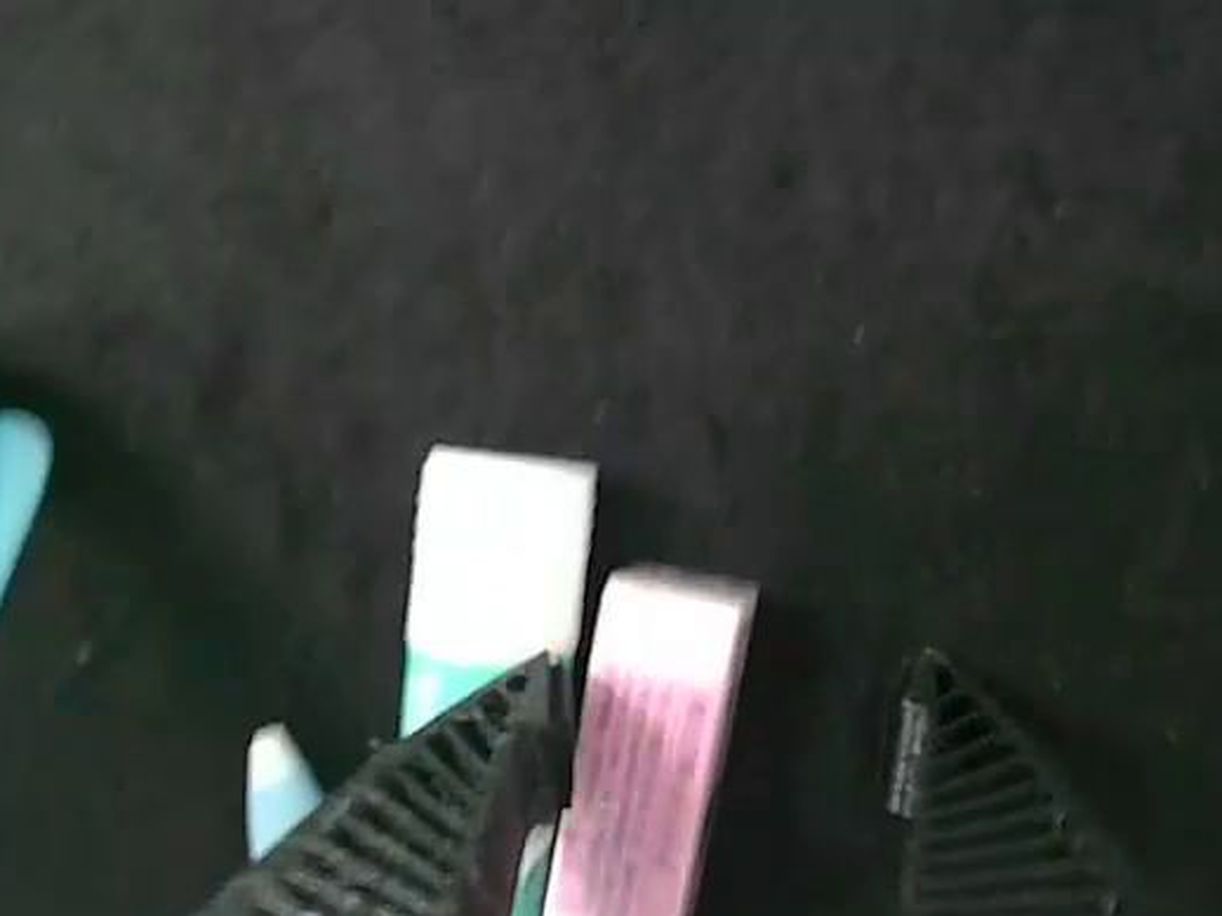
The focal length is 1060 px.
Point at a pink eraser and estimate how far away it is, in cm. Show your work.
Location: (639, 874)
Opposite edges: (561, 823), (702, 851)
Span in the image = sqrt((702 - 561)^2 + (851 - 823)^2) = 144 px
Actual span ≈ 1.7 cm
Depth = focal length * actual span / span in the image = 1060 * 1.7 / 144 = 12.5 cm
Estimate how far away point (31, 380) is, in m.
0.157
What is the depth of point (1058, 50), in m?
0.118
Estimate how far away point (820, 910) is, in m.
0.136
